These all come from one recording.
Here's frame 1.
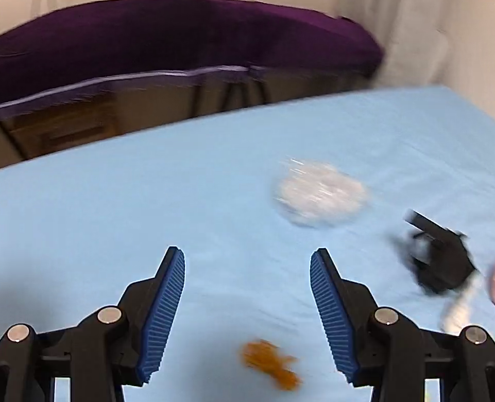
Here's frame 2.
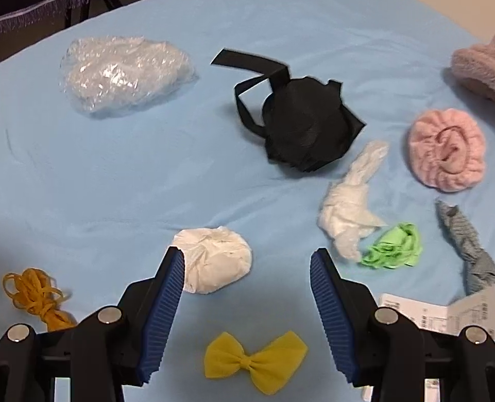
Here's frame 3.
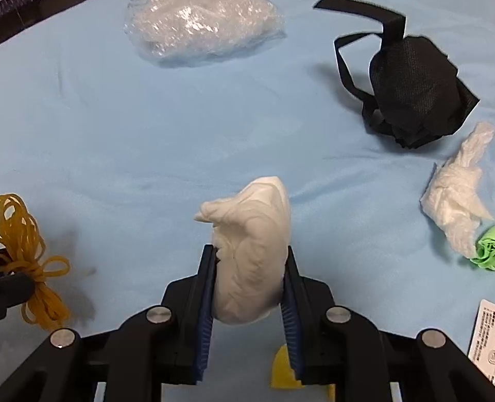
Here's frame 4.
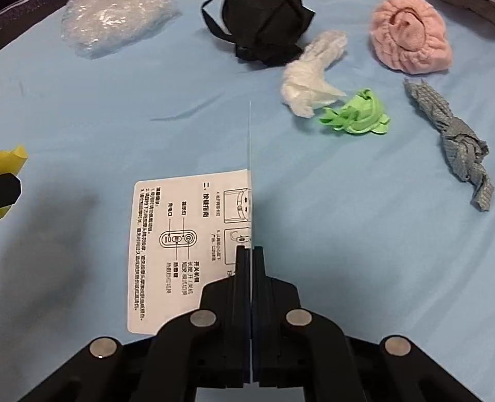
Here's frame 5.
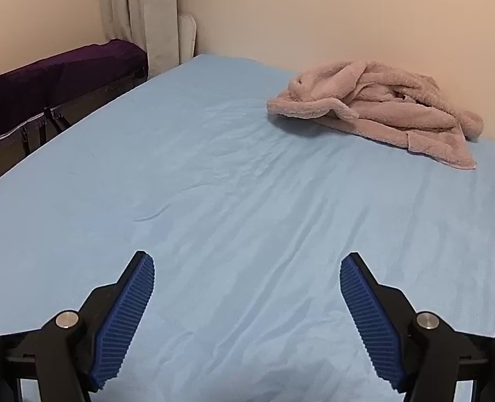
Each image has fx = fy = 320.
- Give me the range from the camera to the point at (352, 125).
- 77.0 cm
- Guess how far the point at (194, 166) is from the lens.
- 69.7 cm
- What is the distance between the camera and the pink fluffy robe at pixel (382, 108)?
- 75.3 cm
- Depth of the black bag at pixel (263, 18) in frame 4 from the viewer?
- 23.8 cm
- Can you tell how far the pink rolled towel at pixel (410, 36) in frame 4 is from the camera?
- 23.6 cm
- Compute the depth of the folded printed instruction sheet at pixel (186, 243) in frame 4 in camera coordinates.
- 16.2 cm
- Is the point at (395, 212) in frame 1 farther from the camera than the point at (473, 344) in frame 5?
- Yes
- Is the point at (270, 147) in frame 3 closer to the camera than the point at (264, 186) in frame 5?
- Yes
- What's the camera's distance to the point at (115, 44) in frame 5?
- 113.5 cm
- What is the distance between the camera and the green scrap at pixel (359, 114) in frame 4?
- 23.2 cm
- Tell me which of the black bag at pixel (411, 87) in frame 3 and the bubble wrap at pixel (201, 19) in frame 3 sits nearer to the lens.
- The black bag
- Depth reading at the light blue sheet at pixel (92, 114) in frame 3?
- 25.5 cm
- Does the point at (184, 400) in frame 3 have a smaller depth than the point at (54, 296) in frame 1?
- Yes
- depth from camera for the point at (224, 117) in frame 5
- 83.4 cm
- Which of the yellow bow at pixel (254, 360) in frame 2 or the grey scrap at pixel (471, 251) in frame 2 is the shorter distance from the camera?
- The yellow bow
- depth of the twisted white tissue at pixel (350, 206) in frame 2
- 22.9 cm
